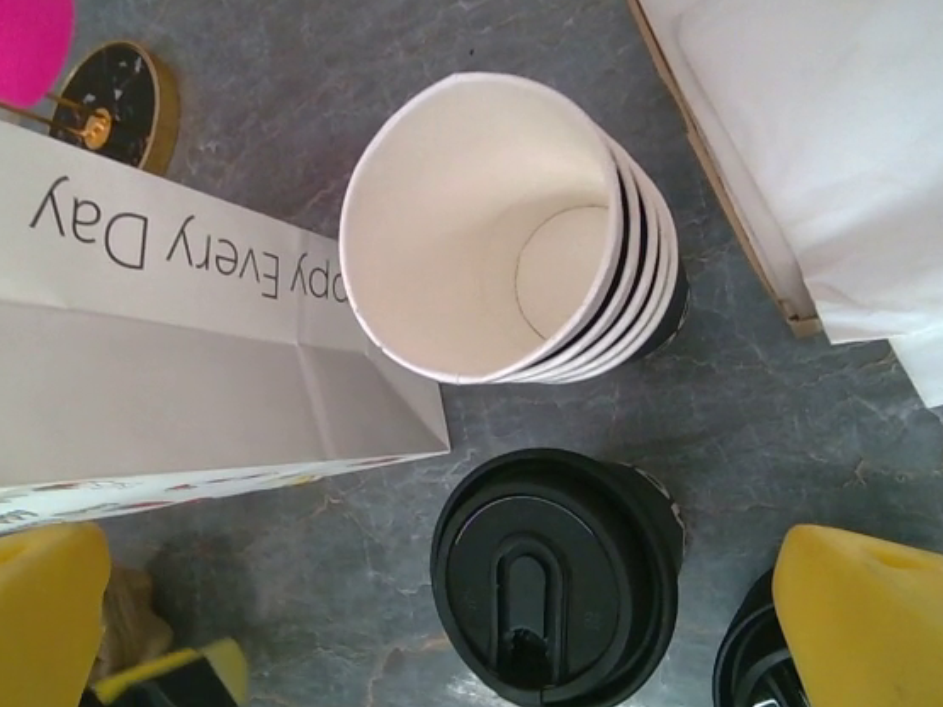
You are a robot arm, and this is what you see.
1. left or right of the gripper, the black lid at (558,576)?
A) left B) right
B
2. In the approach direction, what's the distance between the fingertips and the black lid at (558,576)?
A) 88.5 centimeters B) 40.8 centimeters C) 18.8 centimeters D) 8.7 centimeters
D
